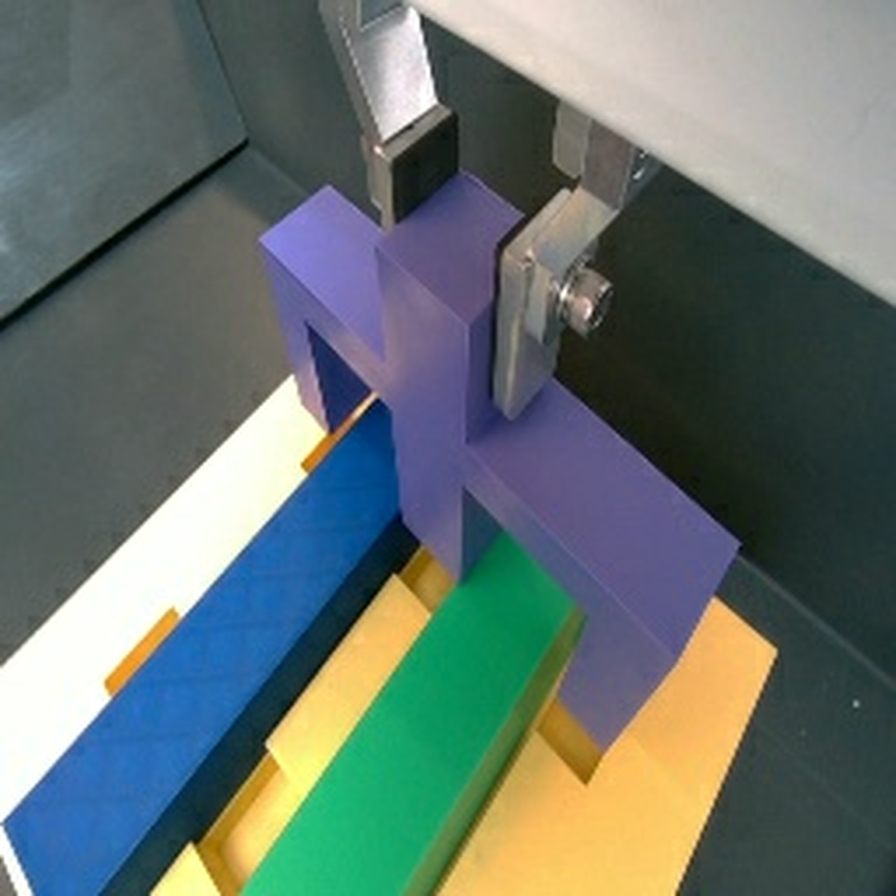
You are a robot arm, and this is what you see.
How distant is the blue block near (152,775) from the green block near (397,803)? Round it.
around 8 centimetres
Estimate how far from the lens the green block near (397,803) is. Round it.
around 16 centimetres
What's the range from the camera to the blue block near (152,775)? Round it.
around 17 centimetres
